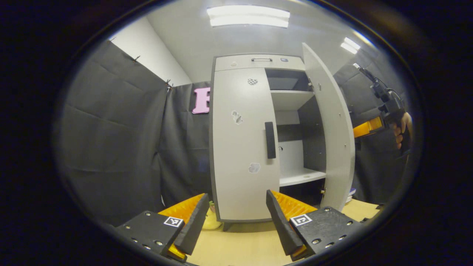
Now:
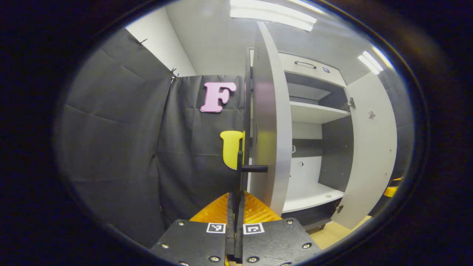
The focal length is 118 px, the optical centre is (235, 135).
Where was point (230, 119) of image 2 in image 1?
hidden
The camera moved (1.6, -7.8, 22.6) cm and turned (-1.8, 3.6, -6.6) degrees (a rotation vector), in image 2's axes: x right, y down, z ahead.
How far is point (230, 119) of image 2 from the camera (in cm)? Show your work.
In image 1: hidden, so can't triangulate
Depth ≈ 88.5 cm
